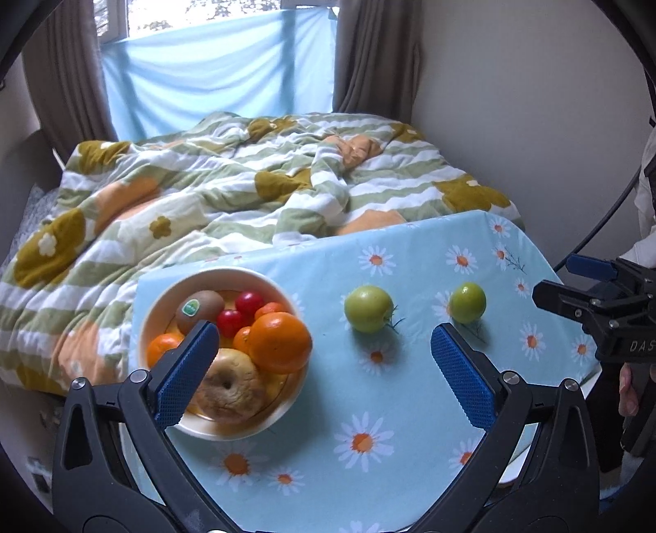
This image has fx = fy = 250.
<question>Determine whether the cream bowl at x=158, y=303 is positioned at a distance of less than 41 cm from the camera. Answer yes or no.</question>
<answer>yes</answer>
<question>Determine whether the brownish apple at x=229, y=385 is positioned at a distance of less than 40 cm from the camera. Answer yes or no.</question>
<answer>yes</answer>
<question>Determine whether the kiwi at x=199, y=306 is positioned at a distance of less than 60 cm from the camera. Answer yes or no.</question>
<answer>yes</answer>
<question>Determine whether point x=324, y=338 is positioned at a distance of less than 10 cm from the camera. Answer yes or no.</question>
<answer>no</answer>
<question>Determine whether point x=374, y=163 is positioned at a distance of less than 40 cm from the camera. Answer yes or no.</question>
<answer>no</answer>
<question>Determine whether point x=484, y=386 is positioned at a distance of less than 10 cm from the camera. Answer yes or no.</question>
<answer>yes</answer>
